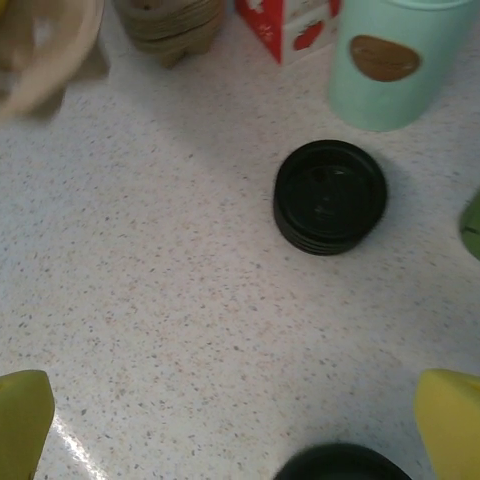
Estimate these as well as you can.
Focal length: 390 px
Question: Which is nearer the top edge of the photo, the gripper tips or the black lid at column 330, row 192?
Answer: The black lid at column 330, row 192 is closer to the top edge than the gripper tips.

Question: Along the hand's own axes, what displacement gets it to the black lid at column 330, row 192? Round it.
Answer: The gripper should go 8 cm right, 3 cm down and 24 cm forward.

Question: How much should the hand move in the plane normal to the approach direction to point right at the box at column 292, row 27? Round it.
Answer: Aligning the claw with the box at column 292, row 27 in the gripper frame takes 6 cm right and 9 cm up.

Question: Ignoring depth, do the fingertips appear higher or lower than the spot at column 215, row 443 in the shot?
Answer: In the shot, the fingertips appear higher than the spot at column 215, row 443.

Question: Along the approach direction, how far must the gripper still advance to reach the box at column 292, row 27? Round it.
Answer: The box at column 292, row 27: 37 cm.

